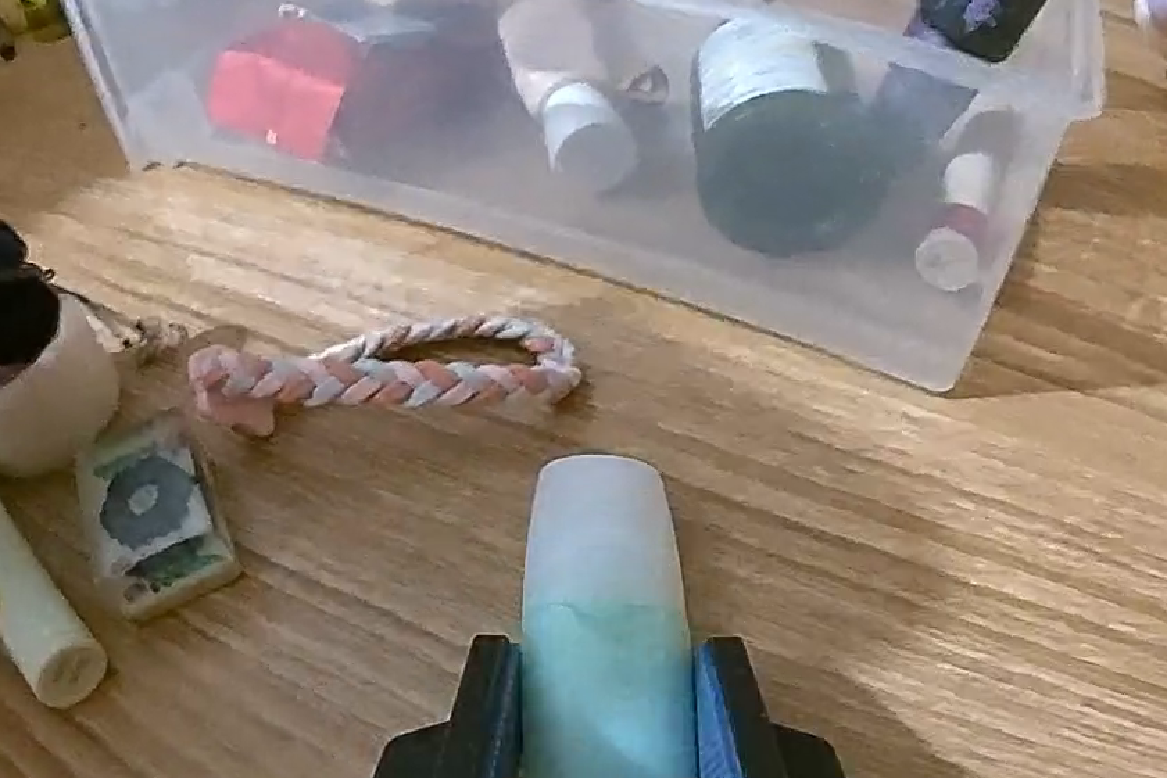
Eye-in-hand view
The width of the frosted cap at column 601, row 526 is 2.2 centimeters.
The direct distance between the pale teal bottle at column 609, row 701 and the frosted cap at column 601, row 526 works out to 2.8 centimeters.
